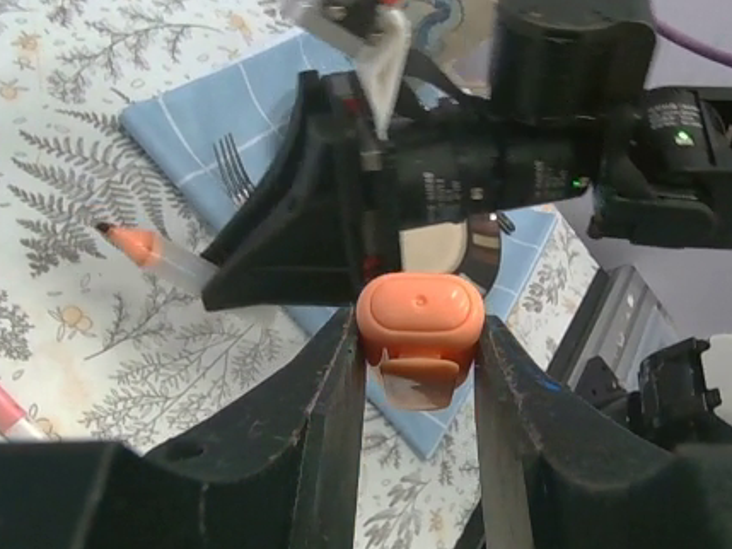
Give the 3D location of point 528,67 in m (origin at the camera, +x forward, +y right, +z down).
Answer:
(0.271, 0.068, -0.086)

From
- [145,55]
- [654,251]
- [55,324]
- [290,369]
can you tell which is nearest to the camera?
[290,369]

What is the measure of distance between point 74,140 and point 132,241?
118 millimetres

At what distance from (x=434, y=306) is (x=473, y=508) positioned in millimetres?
407

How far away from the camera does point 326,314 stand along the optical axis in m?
0.46

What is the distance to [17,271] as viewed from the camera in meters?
0.36

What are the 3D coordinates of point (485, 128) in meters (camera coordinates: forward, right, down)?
(0.316, 0.058, -0.070)

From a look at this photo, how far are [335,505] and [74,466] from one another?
6.5cm

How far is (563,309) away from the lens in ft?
2.22

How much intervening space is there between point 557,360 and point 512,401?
56.6 centimetres

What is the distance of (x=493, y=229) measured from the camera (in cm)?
60.4

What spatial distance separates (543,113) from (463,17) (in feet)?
1.04

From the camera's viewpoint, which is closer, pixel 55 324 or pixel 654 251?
pixel 55 324

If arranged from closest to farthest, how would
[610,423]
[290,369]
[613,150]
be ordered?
[610,423] < [290,369] < [613,150]

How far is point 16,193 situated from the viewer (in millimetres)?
375

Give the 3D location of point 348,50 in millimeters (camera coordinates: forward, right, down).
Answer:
(275, -7, -93)

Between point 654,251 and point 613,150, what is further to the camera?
point 654,251

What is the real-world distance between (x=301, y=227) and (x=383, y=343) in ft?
0.66

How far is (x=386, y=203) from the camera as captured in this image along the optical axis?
0.30 meters

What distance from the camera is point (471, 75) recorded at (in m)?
0.76

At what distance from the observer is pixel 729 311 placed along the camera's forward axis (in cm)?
77.3

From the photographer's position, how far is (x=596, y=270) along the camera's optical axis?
0.76 metres

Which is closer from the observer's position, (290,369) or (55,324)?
(290,369)
